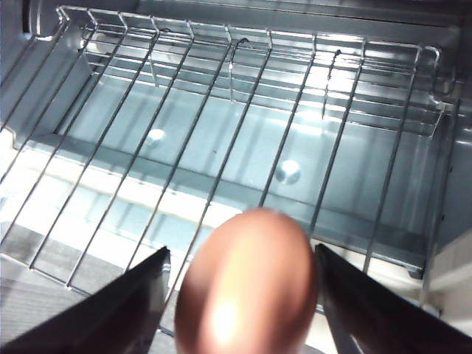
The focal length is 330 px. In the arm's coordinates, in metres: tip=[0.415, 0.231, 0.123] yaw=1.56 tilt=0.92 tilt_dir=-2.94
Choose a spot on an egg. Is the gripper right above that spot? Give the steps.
Egg: at (248, 283)
Spot straight below the gripper: (244, 255)
Offset right in the picture ≈ 0.005 m
Offset up in the picture ≈ -0.013 m
Picture right, in the arm's axes = (cos(yaw), sin(yaw)) = (cos(1.56), sin(1.56)) = (0.011, 1.000)
Picture up, in the arm's axes = (-sin(yaw), cos(yaw)) = (-1.000, 0.011)
Move = offset right × picture right + offset up × picture up = 0.005 × (0.011, 1.000) + (-0.013) × (-1.000, 0.011) = (0.013, 0.005) m
Goal = tip + move = (0.415, 0.231) + (0.013, 0.005) = (0.428, 0.236) m
Length of the move = √(0.013² + 0.005²) = 0.014 m
Lined up (within 0.02 m)? 0.014 < 0.02, so yes
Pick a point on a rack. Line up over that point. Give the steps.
Rack: at (234, 140)
Spot straight below the gripper: (244, 255)
Offset right in the picture ≈ -0.021 m
Offset up in the picture ≈ 0.094 m
Picture right, in the arm's axes = (cos(yaw), sin(yaw)) = (cos(1.56), sin(1.56)) = (0.011, 1.000)
Picture up, in the arm's axes = (-sin(yaw), cos(yaw)) = (-1.000, 0.011)
Move = offset right × picture right + offset up × picture up = -0.021 × (0.011, 1.000) + 0.094 × (-1.000, 0.011) = (-0.094, -0.020) m
Goal = tip + move = (0.415, 0.231) + (-0.094, -0.020) = (0.321, 0.211) m
Length of the move = √((-0.094)² + (-0.020)²) = 0.096 m
Lined up before moving (within 0.02 m)? 0.096 ≥ 0.02, so no
